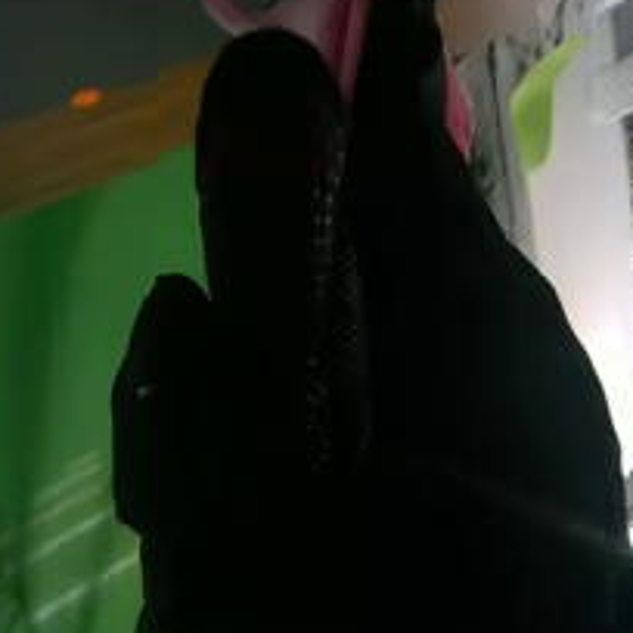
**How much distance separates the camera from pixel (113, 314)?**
116.4 centimetres

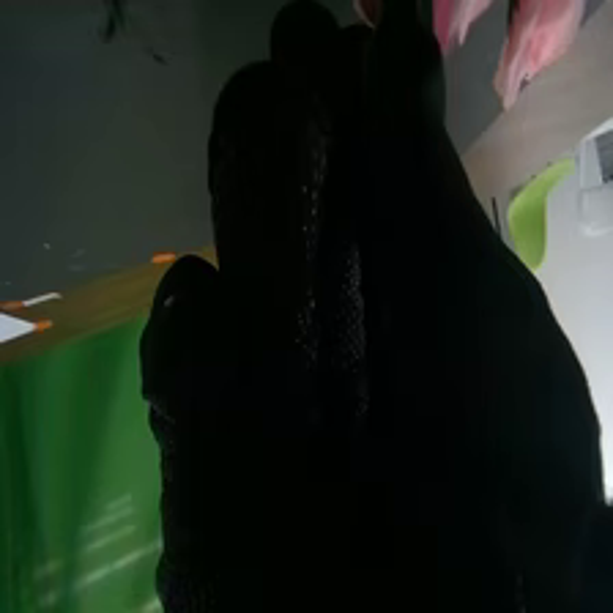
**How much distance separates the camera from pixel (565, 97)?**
29.6 centimetres

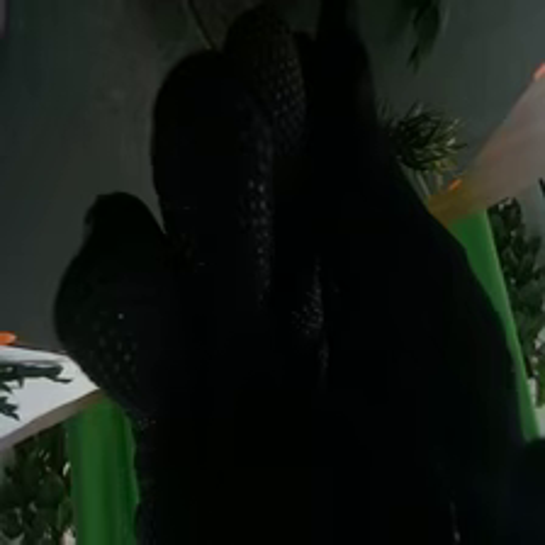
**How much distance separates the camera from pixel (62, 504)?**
244.5 centimetres

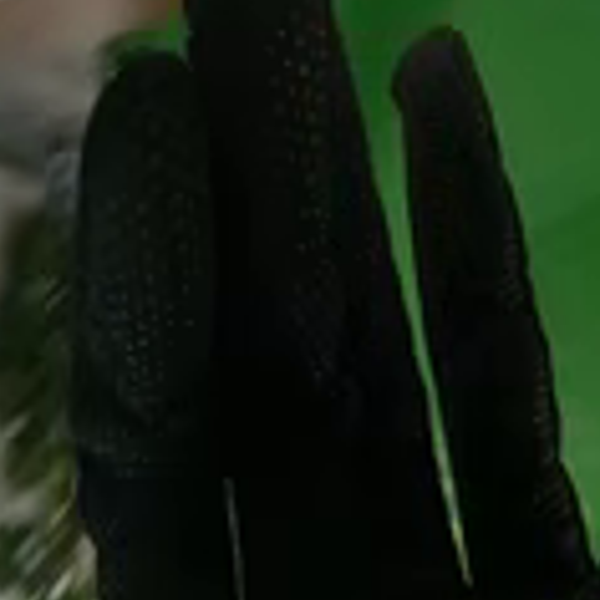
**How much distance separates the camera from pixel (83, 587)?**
292.7 centimetres

